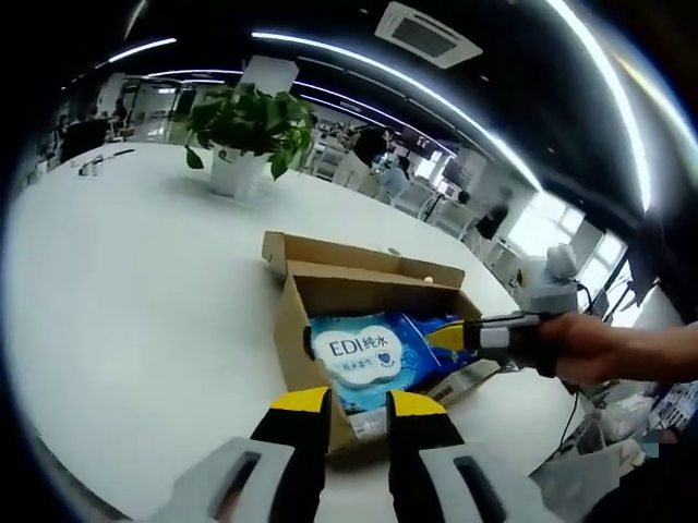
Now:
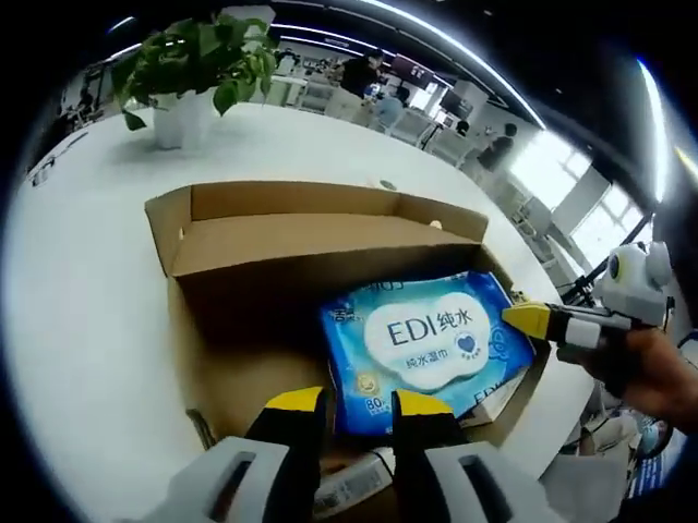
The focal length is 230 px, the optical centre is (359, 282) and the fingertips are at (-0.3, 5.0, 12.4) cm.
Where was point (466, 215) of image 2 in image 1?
[449, 270]
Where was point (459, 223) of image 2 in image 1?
[445, 277]
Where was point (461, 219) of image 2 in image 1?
[447, 274]
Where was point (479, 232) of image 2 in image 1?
[458, 282]
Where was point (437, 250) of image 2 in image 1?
[427, 291]
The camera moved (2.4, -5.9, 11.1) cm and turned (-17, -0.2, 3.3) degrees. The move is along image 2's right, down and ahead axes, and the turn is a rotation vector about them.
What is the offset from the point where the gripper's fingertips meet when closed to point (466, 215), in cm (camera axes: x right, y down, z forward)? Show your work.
Same point in image 1: (449, 270)
Lens distortion: too large to triangulate
Estimated depth ≈ 26.5 cm
Right of the camera ≈ 13.7 cm
Down from the camera ≈ -8.8 cm
Offset = (right, down, depth) - fingertips = (13.7, -8.8, 26.5) - (-0.3, 5.0, 12.4) = (14.0, -13.8, 14.1) cm
Between the fingers? no
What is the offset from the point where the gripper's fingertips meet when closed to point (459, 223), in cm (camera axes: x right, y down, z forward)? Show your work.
Same point in image 1: (445, 277)
Lens distortion: too large to triangulate
Estimated depth ≈ 27.0 cm
Right of the camera ≈ 12.9 cm
Down from the camera ≈ -7.6 cm
Offset = (right, down, depth) - fingertips = (12.9, -7.6, 27.0) - (-0.3, 5.0, 12.4) = (13.2, -12.6, 14.6) cm
Between the fingers? no
